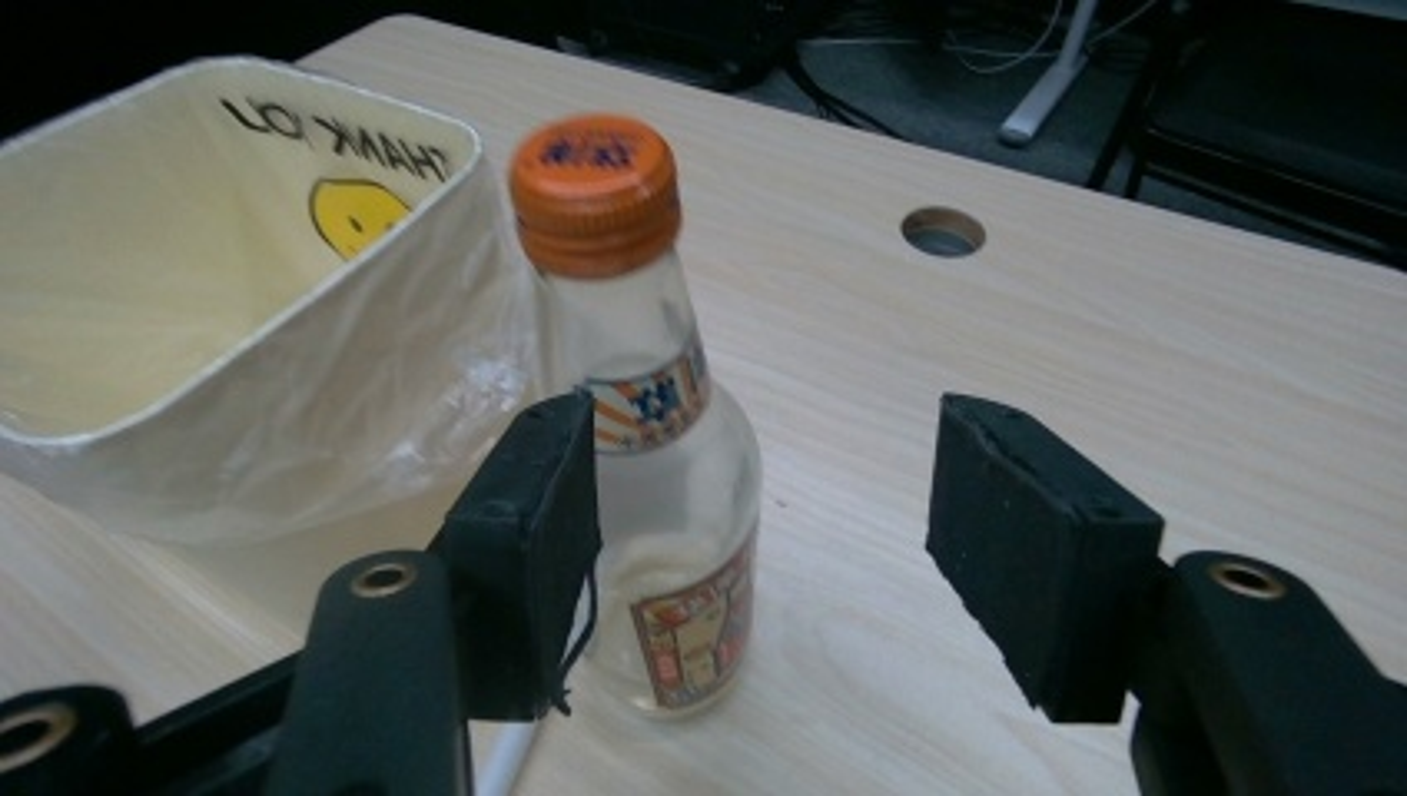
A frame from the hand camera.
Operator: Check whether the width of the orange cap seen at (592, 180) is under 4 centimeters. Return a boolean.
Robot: true
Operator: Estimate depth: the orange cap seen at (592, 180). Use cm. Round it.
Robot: 11 centimeters
